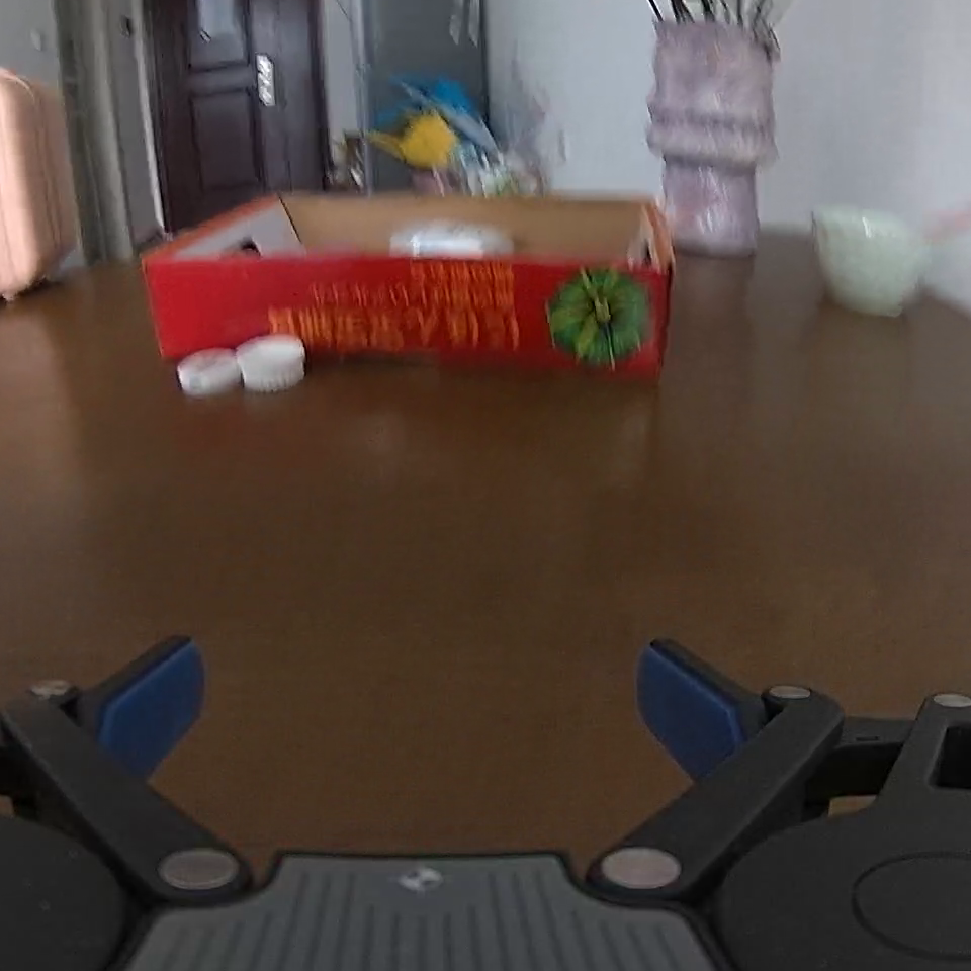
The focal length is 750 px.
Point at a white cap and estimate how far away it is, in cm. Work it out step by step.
Location: (209, 372)
Edge pixels: (178, 377), (240, 369)
Size in the image = sqrt((240 - 178)^2 + (377 - 369)^2) = 63 px
Physical size ≈ 3.8 cm
Depth = focal length * physical size / size in the image = 750 * 3.8 / 63 = 45.2 cm
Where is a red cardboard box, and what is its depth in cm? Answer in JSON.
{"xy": [581, 294], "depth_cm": 40.2}
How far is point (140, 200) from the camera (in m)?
4.31
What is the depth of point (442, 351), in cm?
43.8
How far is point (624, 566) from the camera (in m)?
0.27
